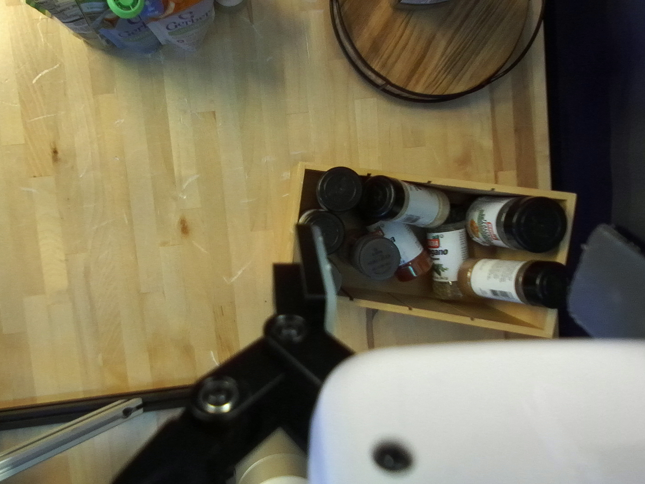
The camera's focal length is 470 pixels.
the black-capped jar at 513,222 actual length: 3.9 in.
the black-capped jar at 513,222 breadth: 2.0 in.
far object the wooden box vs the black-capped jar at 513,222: The wooden box.
